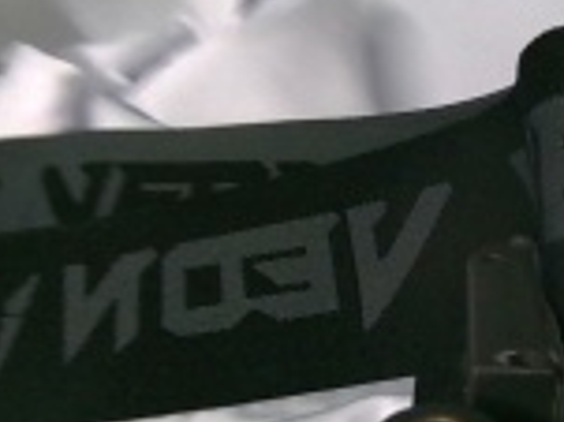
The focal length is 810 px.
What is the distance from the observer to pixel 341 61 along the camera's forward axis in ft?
0.771

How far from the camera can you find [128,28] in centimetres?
30.0

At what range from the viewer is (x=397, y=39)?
0.239 m

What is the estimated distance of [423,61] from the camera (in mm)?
230

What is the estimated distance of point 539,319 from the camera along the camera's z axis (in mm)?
81

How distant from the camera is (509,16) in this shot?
0.225 meters

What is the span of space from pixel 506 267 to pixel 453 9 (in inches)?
6.14

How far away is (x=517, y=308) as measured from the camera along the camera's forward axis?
0.084 metres

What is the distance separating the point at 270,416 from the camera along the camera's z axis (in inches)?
7.30

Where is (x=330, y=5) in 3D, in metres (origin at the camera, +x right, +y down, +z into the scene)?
(0.015, -0.060, 0.242)

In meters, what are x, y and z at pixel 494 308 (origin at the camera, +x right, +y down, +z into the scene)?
(0.023, 0.010, 0.085)

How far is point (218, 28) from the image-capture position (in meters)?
0.250

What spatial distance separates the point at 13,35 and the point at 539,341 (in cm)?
29.0

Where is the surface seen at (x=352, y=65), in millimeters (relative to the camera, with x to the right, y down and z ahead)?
(21, -42, 235)

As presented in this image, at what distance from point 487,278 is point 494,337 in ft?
0.048
